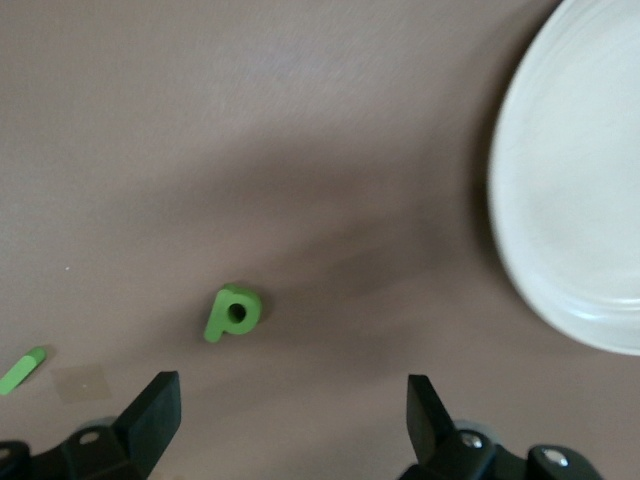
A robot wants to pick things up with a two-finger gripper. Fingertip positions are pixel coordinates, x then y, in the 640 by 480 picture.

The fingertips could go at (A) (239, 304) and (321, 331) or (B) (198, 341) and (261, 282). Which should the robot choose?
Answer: B

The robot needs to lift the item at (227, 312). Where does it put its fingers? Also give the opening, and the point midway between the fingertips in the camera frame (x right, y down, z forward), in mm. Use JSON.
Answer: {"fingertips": [[193, 302], [277, 327]], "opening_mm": 47, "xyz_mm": [-47, 40, 211]}

